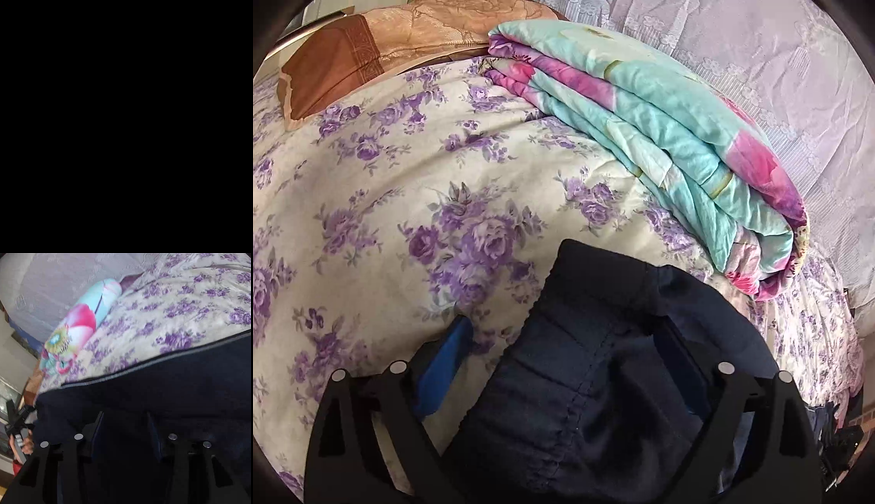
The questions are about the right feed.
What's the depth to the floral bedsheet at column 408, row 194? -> 106 mm
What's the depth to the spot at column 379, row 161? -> 107 mm
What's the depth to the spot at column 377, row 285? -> 82 mm
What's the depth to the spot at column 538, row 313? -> 97 mm
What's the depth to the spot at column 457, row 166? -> 128 mm
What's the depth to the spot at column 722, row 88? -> 343 mm
